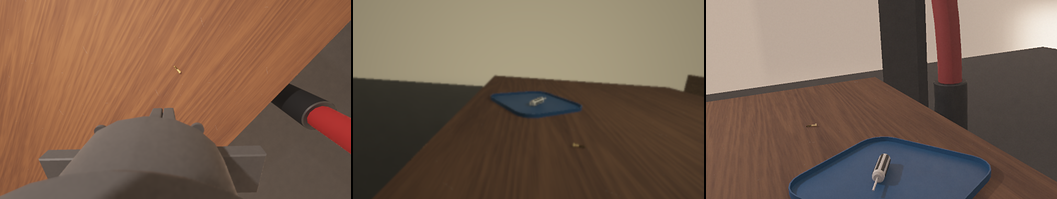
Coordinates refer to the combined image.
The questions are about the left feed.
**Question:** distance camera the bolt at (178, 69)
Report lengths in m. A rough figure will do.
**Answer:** approx. 0.39 m

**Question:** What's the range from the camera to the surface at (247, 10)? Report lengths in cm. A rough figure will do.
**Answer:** approx. 34 cm

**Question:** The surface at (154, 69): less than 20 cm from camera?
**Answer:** nope

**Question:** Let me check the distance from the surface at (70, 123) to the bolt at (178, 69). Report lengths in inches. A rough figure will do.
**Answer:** approx. 14 in

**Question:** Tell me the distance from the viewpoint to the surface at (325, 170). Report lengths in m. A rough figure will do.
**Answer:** approx. 1.65 m

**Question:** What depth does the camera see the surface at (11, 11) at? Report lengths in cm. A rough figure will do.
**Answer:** approx. 35 cm

